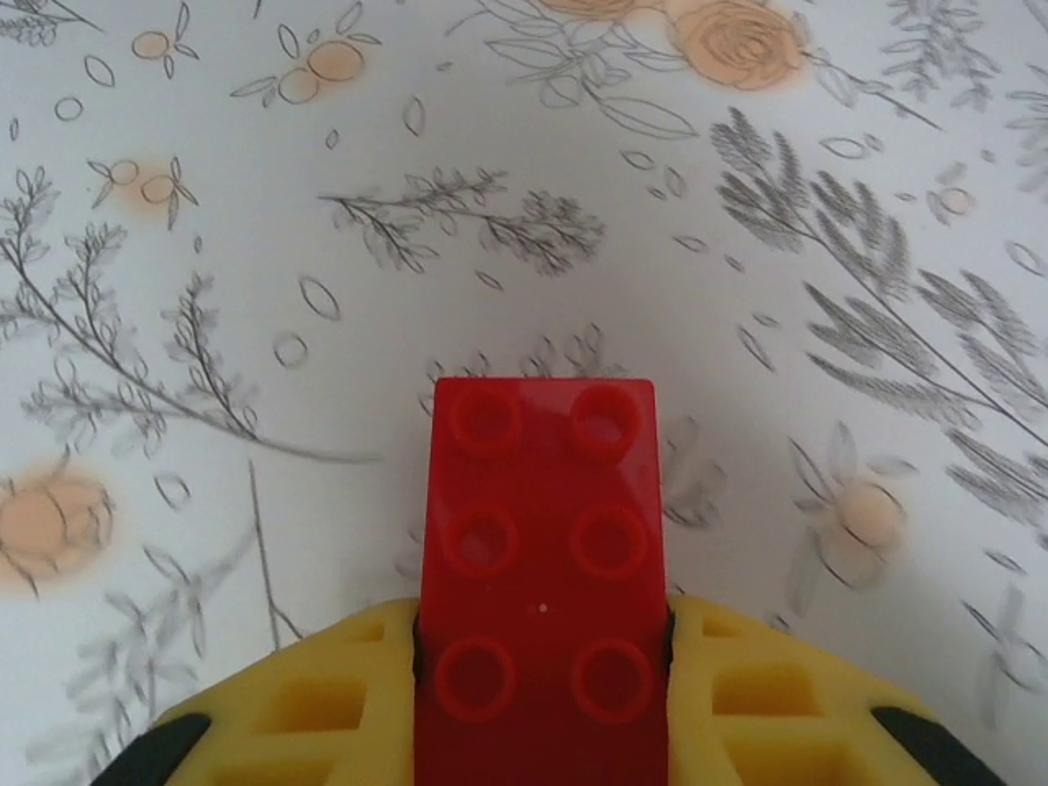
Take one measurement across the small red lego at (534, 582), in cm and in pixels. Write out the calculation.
Real size ≈ 3.0 cm
Edges: (423, 581), (665, 584)
Apparent size = √((665 − 423)² + (584 − 581)²) = 242 px
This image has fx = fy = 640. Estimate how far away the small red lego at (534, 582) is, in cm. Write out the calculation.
Distance = focal length × real size ÷ apparent size = 640 × 3.0 ÷ 242 = 7.9 cm
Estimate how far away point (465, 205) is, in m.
0.125
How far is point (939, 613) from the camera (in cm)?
9.8
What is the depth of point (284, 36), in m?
0.142
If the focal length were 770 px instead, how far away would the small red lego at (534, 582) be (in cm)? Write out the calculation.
Distance = focal length × real size ÷ apparent size = 770 × 3.0 ÷ 242 = 9.5 cm
